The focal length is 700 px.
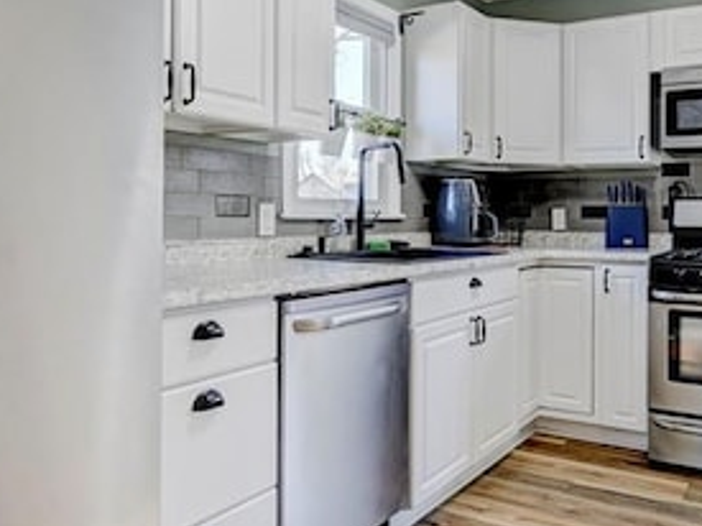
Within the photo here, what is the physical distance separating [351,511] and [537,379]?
5.23 feet

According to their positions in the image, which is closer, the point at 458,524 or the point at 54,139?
the point at 54,139

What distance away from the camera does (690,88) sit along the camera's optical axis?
3.16m

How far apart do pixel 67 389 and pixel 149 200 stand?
328 millimetres

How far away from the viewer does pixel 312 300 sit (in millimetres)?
1916

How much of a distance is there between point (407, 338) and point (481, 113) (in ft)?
5.39

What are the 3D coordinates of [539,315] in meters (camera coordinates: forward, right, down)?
(3.35, 0.95, 0.26)

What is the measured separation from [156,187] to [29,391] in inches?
15.2

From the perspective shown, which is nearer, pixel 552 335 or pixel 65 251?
pixel 65 251

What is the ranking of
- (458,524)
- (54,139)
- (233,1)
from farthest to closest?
(458,524)
(233,1)
(54,139)

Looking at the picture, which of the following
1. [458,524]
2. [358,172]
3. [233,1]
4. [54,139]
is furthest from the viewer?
[358,172]

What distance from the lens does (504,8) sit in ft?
13.6

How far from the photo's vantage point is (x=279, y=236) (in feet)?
9.16

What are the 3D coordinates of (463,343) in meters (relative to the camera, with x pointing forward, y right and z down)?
(2.67, 0.45, 0.31)

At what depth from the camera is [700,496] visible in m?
2.63

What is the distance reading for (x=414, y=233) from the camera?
3606mm

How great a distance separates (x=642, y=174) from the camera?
3.63 m

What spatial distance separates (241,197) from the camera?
263 centimetres

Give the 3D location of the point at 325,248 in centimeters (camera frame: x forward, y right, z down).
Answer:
(298, -8, -6)

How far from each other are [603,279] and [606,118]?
877mm

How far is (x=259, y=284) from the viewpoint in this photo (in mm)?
1737

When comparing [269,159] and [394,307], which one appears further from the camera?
[269,159]

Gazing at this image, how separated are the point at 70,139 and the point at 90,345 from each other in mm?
313
